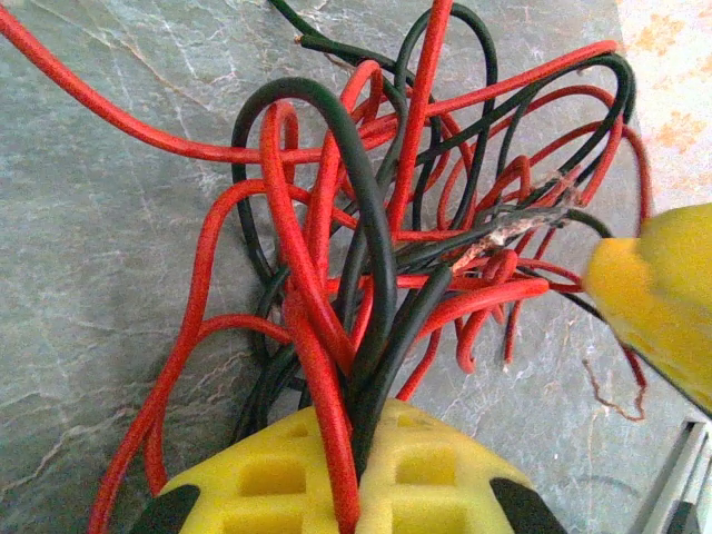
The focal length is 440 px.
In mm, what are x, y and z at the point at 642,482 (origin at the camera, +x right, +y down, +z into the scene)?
(226, 166, 335)

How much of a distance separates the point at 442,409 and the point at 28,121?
0.151m

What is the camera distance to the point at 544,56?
1.056 ft

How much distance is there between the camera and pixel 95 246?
89 mm

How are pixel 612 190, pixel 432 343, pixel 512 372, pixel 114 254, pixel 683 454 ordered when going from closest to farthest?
pixel 114 254 < pixel 432 343 < pixel 512 372 < pixel 612 190 < pixel 683 454

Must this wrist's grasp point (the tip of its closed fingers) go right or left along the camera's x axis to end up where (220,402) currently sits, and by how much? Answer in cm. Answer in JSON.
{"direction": "left", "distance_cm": 3.2}

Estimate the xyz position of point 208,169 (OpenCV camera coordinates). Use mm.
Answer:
(-36, -25, 111)

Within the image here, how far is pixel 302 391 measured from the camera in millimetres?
118

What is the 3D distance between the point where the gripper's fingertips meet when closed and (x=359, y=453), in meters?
0.031

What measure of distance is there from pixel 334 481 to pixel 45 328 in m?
0.063

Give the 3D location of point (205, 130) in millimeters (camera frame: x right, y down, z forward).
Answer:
(-37, -35, 111)

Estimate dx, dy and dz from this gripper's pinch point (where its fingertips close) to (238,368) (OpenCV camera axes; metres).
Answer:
(-0.029, -0.010, 0.015)

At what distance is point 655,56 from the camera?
1.978 feet

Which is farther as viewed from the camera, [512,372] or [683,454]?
[683,454]

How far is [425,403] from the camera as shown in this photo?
0.159 meters

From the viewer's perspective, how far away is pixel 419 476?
0.071 metres

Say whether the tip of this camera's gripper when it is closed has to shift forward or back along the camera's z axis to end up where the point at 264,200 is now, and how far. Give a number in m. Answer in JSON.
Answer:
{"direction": "forward", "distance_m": 0.028}

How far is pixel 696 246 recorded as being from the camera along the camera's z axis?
0.084 metres

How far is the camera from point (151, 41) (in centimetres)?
10.5

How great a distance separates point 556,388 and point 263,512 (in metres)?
0.229

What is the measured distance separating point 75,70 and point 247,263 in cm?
5.6

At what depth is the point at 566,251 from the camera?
28.8cm

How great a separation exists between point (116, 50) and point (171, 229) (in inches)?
1.66

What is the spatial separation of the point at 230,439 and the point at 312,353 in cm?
5.7

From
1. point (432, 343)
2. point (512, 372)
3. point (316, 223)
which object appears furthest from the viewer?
point (512, 372)

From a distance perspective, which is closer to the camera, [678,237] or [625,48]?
[678,237]

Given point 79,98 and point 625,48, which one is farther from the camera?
point 625,48
